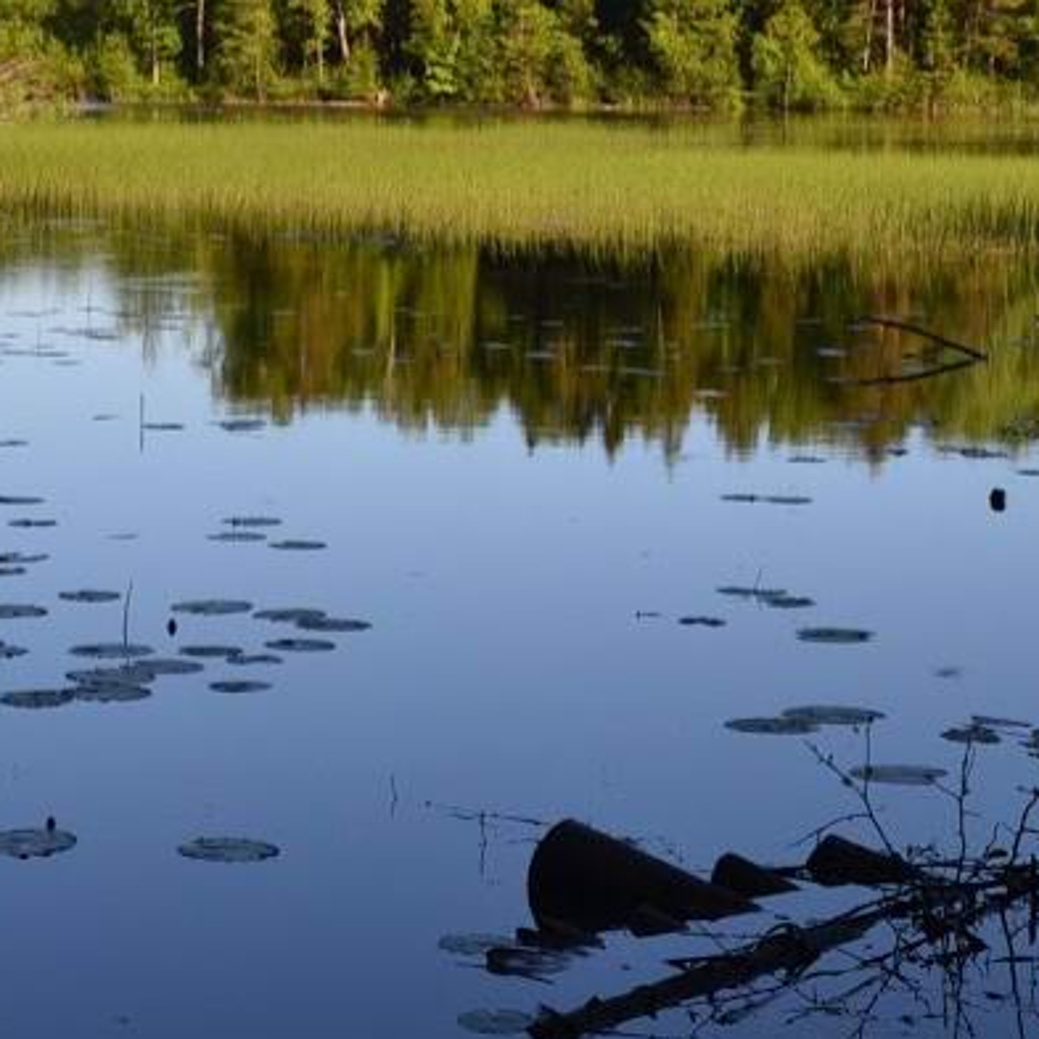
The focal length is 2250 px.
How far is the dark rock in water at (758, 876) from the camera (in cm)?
630.5
